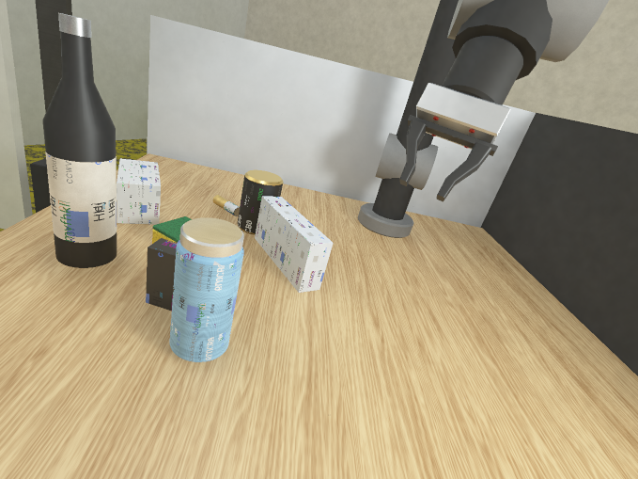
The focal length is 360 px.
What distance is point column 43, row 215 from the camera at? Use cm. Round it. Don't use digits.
Fifty-seven centimetres.

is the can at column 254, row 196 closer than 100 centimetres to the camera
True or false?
True.

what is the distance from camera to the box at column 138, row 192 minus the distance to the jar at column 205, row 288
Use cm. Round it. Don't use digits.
Twenty-six centimetres.

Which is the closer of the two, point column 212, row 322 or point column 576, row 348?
Point column 212, row 322.

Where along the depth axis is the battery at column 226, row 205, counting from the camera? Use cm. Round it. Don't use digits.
Seventy-five centimetres.

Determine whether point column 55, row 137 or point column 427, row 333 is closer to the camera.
Point column 55, row 137.

